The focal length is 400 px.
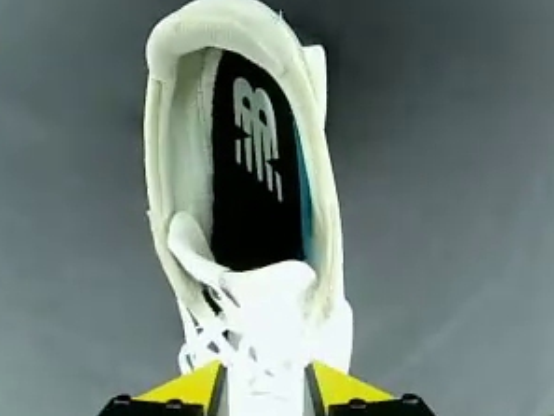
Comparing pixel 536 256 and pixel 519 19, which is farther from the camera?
pixel 536 256

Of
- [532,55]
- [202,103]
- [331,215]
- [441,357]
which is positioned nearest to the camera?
[331,215]

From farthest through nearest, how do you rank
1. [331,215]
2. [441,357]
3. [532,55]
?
[441,357], [532,55], [331,215]

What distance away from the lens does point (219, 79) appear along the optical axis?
0.191 metres

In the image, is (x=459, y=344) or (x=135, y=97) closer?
(x=135, y=97)

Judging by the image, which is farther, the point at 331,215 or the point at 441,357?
the point at 441,357

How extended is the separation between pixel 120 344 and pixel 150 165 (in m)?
0.182

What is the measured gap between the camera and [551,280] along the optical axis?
9.97 inches

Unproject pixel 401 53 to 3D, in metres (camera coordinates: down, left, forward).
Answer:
(-0.095, -0.077, 0.220)

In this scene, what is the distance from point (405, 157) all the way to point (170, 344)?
0.212m

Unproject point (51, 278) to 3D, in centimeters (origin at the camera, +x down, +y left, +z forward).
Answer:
(5.5, 17.5, 26.7)

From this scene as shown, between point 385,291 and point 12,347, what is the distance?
32.9 centimetres

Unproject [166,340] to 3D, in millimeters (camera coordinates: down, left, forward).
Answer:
(99, 82, 275)

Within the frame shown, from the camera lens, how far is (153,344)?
276 millimetres

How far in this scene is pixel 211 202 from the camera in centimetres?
20.4

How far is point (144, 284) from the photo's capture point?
26.4 cm

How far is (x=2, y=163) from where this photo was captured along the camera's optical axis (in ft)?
0.807

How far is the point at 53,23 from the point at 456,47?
27.0 centimetres

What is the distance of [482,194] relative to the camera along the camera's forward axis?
0.786 ft

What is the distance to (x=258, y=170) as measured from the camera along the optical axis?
0.197 m

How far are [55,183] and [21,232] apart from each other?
0.055 meters

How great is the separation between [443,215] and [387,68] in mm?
101

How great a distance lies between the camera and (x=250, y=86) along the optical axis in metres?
0.184
